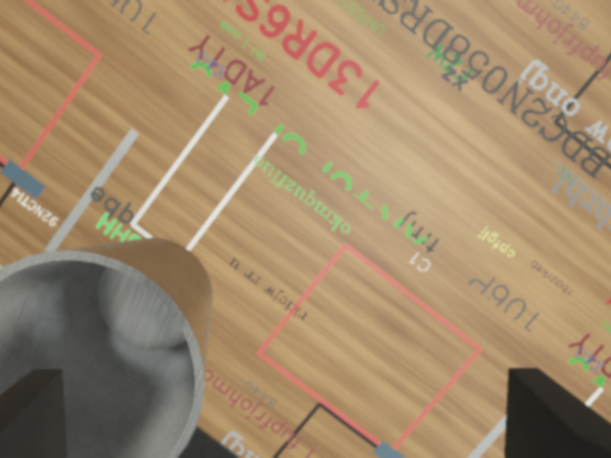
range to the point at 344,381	307 millimeters.
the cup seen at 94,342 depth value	282 millimeters.
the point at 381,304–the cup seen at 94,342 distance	139 millimeters.
